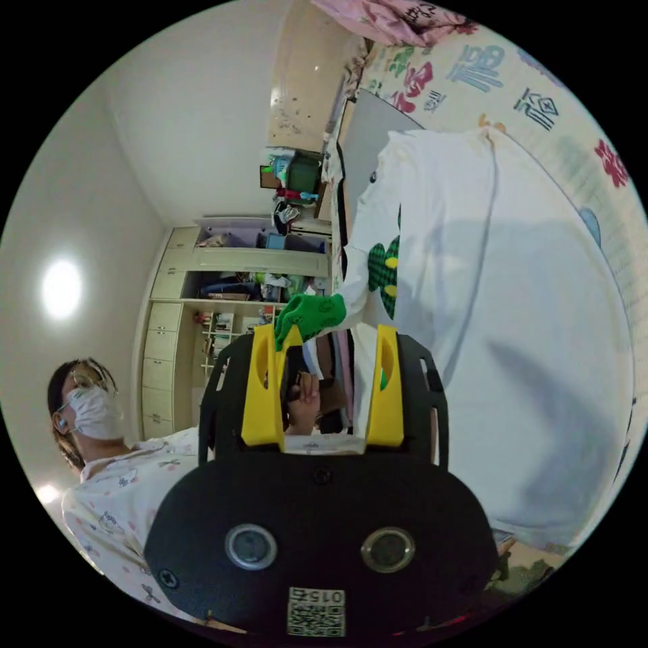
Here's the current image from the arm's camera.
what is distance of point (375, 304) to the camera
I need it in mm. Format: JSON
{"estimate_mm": 501}

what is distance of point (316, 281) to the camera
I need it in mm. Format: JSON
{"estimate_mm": 3146}

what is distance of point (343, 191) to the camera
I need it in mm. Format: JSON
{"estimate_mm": 894}

